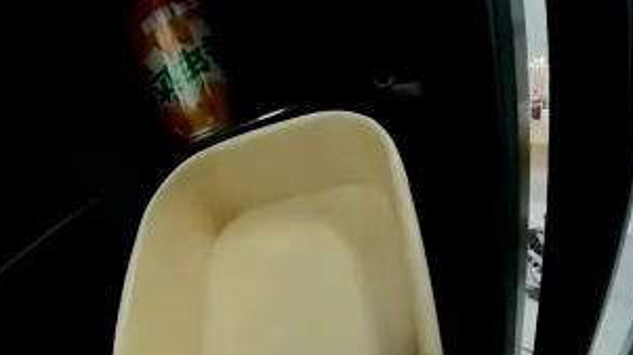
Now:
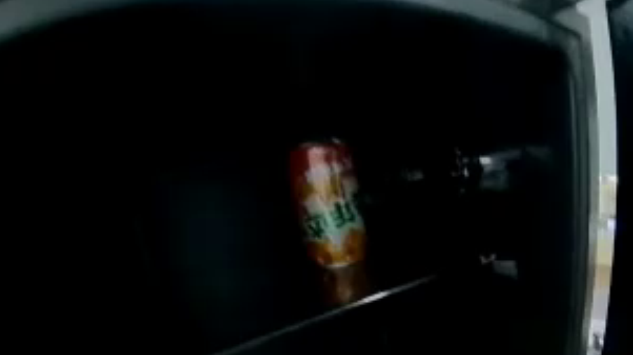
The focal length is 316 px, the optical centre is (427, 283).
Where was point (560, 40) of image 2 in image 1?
out of view
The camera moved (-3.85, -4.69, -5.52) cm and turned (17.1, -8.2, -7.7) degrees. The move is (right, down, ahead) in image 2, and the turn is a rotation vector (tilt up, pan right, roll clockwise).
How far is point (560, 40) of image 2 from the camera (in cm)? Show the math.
Match in image 1: out of view, so can't triangulate
Depth by eye ≈ 15.3 cm
